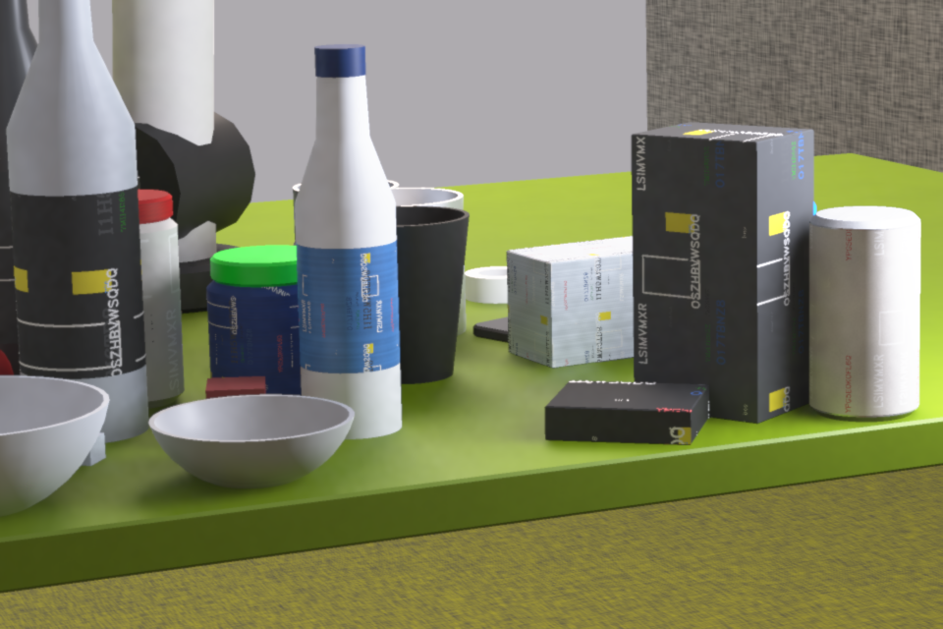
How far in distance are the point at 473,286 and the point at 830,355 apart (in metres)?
0.467

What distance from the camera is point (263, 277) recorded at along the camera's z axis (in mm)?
1613

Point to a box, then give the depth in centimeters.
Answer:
(724,263), 158.4 centimeters

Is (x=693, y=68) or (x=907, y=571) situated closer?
(x=907, y=571)

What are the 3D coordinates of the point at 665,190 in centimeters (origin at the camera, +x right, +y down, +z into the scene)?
(11.7, -7.5, 160.0)

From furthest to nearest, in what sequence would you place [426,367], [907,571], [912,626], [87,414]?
1. [907,571]
2. [912,626]
3. [426,367]
4. [87,414]

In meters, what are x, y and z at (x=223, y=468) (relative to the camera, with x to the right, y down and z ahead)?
(-0.135, 0.084, 1.444)

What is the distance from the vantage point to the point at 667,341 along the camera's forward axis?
1.618m

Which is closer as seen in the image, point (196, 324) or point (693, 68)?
point (196, 324)

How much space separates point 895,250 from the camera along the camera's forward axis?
1.567 m

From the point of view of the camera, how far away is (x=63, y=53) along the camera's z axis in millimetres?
1554

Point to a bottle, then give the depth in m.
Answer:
(348,256), 1.555 m

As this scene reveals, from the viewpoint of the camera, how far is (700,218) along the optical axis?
158.9 centimetres

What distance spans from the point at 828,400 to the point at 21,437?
19.65 inches

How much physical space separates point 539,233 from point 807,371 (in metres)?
0.703

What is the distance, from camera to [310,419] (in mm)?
1527

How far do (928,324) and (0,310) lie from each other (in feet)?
2.143

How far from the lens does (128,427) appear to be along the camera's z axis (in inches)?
62.60

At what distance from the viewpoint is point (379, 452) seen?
1.542m
